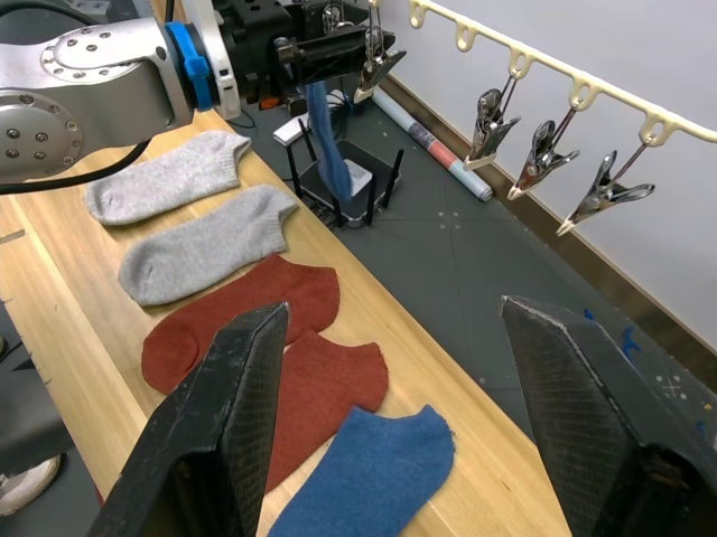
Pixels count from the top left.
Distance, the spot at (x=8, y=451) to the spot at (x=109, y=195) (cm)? approx. 26.8 cm
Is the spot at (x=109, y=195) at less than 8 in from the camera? no
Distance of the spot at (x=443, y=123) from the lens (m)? approx. 1.380 m
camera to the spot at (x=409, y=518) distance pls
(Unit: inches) approx. 13.5 in
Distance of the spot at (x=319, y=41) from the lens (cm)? approx. 27.2 cm
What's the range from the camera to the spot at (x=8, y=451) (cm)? approx. 41.7 cm
